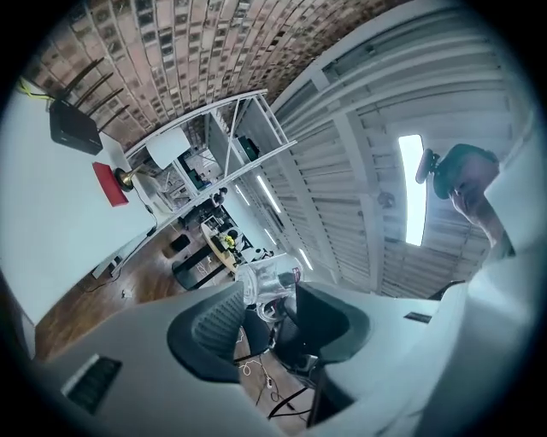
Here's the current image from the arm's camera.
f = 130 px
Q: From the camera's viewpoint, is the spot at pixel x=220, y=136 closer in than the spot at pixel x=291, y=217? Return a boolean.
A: True
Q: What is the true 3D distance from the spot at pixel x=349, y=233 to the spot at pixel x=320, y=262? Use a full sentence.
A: Measured in 3D, the distance from the spot at pixel x=349, y=233 to the spot at pixel x=320, y=262 is 2.31 meters.
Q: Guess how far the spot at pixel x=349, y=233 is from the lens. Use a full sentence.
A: In this image, the depth of the spot at pixel x=349, y=233 is roughly 2.85 meters.
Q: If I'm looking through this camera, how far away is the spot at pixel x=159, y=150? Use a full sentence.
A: The distance between the camera and the spot at pixel x=159, y=150 comes out to 0.43 meters.
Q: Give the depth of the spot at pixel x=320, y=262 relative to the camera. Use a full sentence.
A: The spot at pixel x=320, y=262 is at a depth of 4.69 meters.
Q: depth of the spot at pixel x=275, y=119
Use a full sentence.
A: From the viewpoint of this photo, the spot at pixel x=275, y=119 is 1.05 meters away.
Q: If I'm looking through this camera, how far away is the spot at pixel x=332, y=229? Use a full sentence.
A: The spot at pixel x=332, y=229 sits 3.33 meters from the camera.
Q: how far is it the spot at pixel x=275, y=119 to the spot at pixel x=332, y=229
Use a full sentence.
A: From the spot at pixel x=275, y=119 to the spot at pixel x=332, y=229 it is 3.09 meters.
